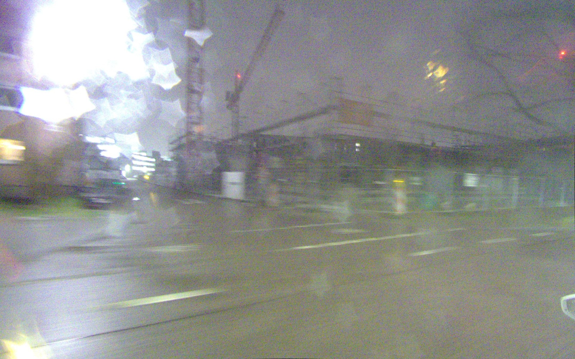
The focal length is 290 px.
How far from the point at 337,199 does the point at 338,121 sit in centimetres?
537

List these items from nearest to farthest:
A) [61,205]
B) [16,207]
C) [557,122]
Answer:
[16,207] < [61,205] < [557,122]

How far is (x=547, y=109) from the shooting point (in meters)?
15.6

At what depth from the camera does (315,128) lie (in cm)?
2218

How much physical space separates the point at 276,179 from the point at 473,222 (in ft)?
28.6

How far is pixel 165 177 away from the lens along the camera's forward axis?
44.5 m

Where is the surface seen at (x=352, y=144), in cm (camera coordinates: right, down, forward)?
(543, -315, 2561)

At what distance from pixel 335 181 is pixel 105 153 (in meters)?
17.4

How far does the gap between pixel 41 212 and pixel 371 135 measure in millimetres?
20653

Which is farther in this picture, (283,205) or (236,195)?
(236,195)

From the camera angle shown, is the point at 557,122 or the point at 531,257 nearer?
the point at 531,257

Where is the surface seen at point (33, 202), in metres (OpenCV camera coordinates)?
(-10.51, 0.83, 12.10)

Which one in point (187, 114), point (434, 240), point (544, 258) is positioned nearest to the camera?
point (544, 258)

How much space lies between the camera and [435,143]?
2757 cm

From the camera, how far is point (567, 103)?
15592 mm

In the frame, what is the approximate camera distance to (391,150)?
2639 centimetres

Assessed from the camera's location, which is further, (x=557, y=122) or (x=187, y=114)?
(x=187, y=114)

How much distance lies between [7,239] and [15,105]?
58.2 feet

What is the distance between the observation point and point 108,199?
1418 cm

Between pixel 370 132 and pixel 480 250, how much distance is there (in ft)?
55.8

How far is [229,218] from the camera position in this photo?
1096cm

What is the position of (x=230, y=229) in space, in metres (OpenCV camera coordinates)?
(-1.76, 1.37, 8.74)

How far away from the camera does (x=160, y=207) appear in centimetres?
1544
